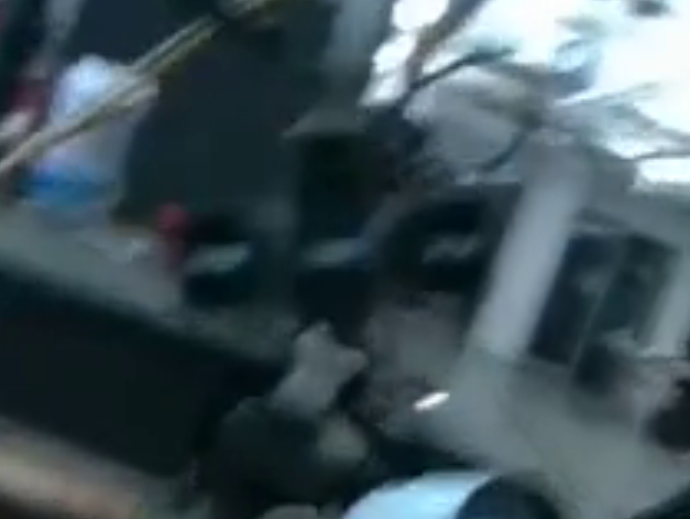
point (x=661, y=203) distance from lens: 3.81 m
point (x=602, y=117) z distance from camera: 3.85 m
far object point (x=371, y=123) vs point (x=602, y=87): point (x=602, y=87)
depth reading for point (x=592, y=157): 3.86 m
point (x=638, y=381) range from camera: 3.81 m
